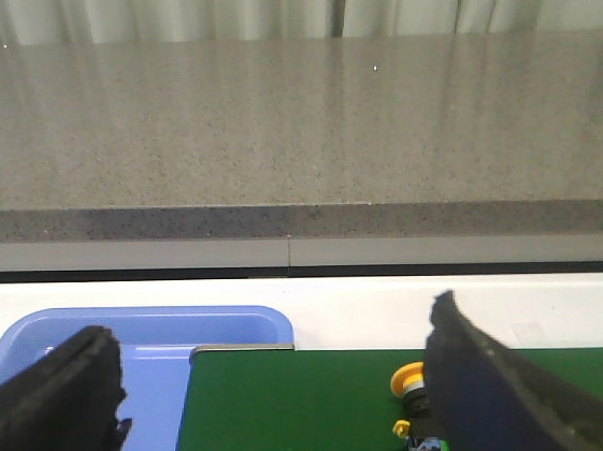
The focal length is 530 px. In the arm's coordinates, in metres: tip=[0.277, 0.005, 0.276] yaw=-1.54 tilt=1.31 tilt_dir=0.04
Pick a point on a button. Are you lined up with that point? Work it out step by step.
Button: at (401, 428)
Where the gripper would land, going straight down: below the image
Error right in the image ≈ 0.082 m
Error up in the image ≈ 0.129 m
Image right, in the arm's axes = (cos(yaw), sin(yaw)) = (cos(-1.54), sin(-1.54)) = (0.031, -1.000)
Image up, in the arm's axes = (-sin(yaw), cos(yaw)) = (1.000, 0.031)
Move = error right × image right + error up × image up = 0.082 × (0.031, -1.000) + 0.129 × (1.000, 0.031) = (0.132, -0.078) m
Goal = tip + move = (0.277, 0.005) + (0.132, -0.078) = (0.409, -0.073) m
Length of the move = √(0.132² + (-0.078)²) = 0.153 m
Lined up (within 0.02 m)? 0.153 ≥ 0.02, so no
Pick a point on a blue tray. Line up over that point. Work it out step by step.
Blue tray: at (159, 355)
Where the gripper would land, going straight down: below the image
Error right in the image ≈ -0.101 m
Error up in the image ≈ 0.254 m
Image right, in the arm's axes = (cos(yaw), sin(yaw)) = (cos(-1.54), sin(-1.54)) = (0.031, -1.000)
Image up, in the arm's axes = (-sin(yaw), cos(yaw)) = (1.000, 0.031)
Move = error right × image right + error up × image up = -0.101 × (0.031, -1.000) + 0.254 × (1.000, 0.031) = (0.251, 0.109) m
Goal = tip + move = (0.277, 0.005) + (0.251, 0.109) = (0.528, 0.114) m
Length of the move = √(0.251² + 0.109²) = 0.274 m
Already lined up (within 0.02 m)? 0.274 ≥ 0.02, so no
